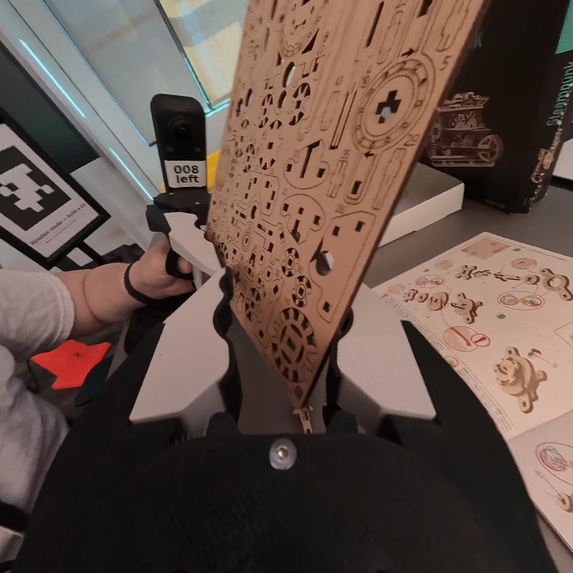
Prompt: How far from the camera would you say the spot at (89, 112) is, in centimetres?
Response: 194.5 centimetres, roughly.

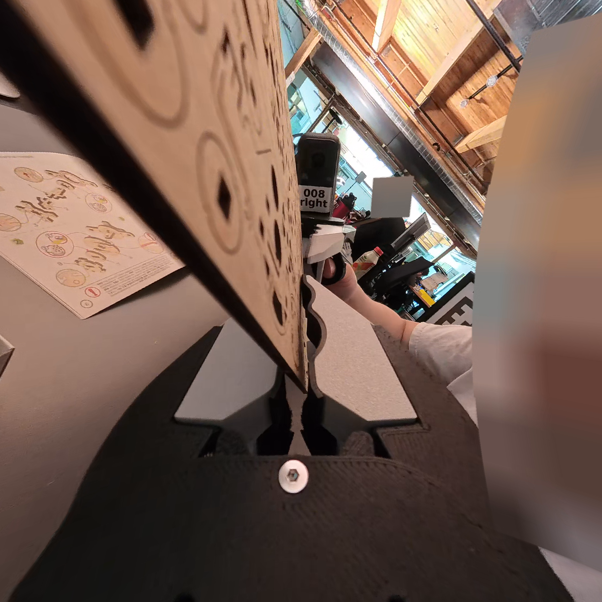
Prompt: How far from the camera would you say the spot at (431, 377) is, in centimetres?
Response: 7.5 centimetres, roughly.

